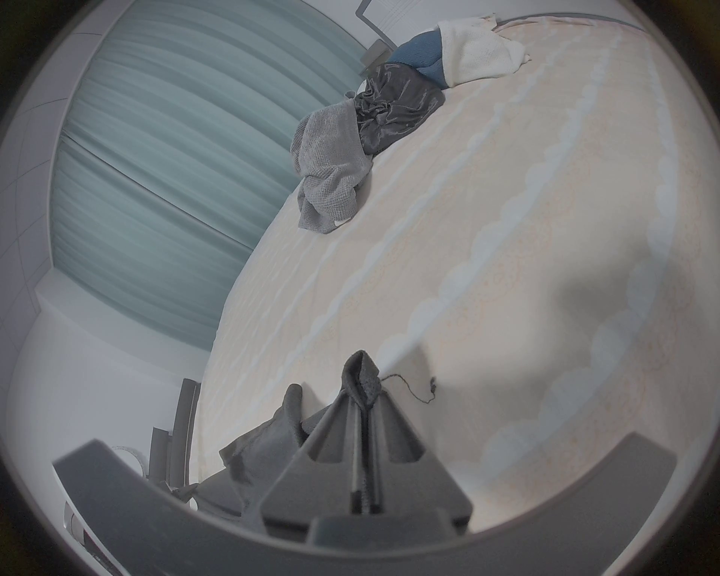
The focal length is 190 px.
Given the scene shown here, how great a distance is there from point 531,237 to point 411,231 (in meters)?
0.084

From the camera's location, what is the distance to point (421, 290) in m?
0.116

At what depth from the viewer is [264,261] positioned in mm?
581

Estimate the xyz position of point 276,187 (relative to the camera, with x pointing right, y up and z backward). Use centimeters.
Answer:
(-58.1, 71.1, -120.5)

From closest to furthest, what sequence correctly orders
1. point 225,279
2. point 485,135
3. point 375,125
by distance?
point 485,135 → point 375,125 → point 225,279

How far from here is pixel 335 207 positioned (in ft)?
0.723

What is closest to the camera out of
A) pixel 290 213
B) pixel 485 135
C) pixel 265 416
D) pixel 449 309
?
pixel 449 309

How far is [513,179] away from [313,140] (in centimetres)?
25.2

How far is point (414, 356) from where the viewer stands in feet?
0.330

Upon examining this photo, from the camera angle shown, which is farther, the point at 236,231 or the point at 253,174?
the point at 236,231

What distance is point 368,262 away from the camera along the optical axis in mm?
169

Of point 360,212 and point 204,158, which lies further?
point 204,158

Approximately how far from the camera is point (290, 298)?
266 millimetres

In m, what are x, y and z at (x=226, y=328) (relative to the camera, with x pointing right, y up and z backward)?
(-0.558, -0.165, -0.708)

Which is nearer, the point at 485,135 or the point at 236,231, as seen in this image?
the point at 485,135

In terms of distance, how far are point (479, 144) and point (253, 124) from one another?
1437mm

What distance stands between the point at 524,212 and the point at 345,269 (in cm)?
15.2

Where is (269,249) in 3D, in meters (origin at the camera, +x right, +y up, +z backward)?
(-0.305, 0.132, -0.613)

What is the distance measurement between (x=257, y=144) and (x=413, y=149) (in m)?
1.325

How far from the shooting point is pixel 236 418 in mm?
256

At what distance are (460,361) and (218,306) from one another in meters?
2.132

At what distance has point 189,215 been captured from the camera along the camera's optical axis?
1116 millimetres

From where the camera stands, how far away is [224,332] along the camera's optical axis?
2.268 feet
